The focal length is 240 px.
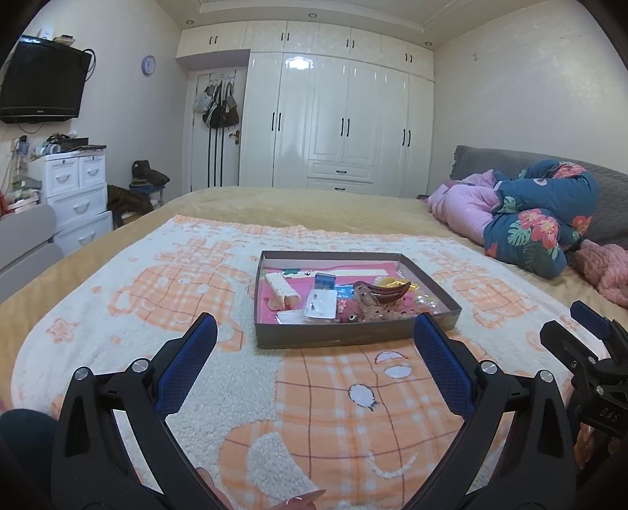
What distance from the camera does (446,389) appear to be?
0.225ft

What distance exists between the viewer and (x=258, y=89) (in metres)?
2.275

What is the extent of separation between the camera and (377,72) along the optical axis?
90.52 inches

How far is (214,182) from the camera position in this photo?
3.081 meters

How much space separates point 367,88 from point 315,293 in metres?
2.918

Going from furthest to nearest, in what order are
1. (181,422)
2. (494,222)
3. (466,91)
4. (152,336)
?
(466,91) → (494,222) → (152,336) → (181,422)

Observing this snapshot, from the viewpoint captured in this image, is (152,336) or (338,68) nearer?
(152,336)

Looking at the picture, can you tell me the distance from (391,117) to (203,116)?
2.469 m

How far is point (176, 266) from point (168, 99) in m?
2.919

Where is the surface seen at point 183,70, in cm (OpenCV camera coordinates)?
(-173.9, -239.4, 221.5)

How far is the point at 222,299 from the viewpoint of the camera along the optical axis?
1.150 ft

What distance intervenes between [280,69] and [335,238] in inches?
102.61

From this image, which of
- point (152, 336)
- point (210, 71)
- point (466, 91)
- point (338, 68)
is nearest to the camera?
point (152, 336)

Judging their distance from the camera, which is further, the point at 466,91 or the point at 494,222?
the point at 466,91

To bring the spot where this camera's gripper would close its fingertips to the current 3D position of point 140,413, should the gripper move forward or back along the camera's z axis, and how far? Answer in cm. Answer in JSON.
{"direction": "back", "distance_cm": 9.0}

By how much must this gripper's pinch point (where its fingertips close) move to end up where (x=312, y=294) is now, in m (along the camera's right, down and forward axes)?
(-0.001, 0.027, 0.202)

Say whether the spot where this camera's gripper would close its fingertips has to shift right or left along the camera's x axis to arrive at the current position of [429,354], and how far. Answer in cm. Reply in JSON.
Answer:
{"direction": "right", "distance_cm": 5.0}

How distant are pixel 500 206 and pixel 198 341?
100.3cm

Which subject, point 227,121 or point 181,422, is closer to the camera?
point 181,422

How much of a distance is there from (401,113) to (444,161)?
0.786 m

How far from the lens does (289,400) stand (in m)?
0.198

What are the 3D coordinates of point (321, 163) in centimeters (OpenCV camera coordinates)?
(9.3, -99.9, 266.7)

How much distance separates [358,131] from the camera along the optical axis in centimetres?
256.4

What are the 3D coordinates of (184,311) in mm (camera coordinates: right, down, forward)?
(-186, 90, 307)

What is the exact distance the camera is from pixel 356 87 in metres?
2.364

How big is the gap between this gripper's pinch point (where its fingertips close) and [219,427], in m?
0.146

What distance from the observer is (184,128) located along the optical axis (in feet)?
9.006
